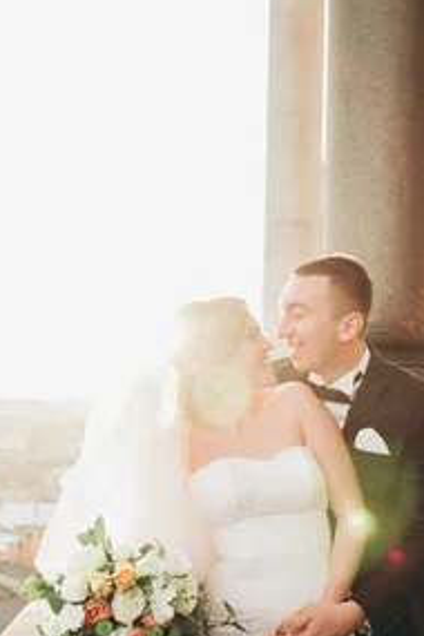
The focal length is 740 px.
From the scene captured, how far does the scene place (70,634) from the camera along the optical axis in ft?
7.47

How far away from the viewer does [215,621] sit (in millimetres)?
2579

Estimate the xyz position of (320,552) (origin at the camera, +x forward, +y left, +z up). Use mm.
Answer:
(2653, -403, -872)

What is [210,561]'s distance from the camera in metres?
2.70

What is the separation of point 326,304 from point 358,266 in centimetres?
19

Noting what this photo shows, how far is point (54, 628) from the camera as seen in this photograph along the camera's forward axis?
2.26 metres

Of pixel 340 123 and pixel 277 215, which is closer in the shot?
pixel 340 123

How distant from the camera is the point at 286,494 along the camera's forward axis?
8.70ft

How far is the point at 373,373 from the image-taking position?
2976mm

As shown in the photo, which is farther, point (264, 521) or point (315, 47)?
point (315, 47)

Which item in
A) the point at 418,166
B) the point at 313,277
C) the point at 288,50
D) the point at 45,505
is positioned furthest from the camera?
the point at 45,505

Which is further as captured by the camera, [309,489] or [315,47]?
[315,47]

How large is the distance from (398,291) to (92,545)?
7.83 ft

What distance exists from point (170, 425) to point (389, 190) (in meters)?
2.11

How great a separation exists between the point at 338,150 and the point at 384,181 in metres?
0.33

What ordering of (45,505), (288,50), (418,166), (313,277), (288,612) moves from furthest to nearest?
(45,505), (288,50), (418,166), (313,277), (288,612)

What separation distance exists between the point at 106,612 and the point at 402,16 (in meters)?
3.49

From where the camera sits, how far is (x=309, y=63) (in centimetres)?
786

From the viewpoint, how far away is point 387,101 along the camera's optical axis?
4.18 meters

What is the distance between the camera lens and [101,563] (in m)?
2.38

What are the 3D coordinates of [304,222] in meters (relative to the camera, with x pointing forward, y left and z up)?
(7.87, -0.97, 0.97)

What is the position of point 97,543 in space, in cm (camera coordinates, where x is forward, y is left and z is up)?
(246, 39, -77)

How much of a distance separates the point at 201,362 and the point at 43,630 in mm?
1158
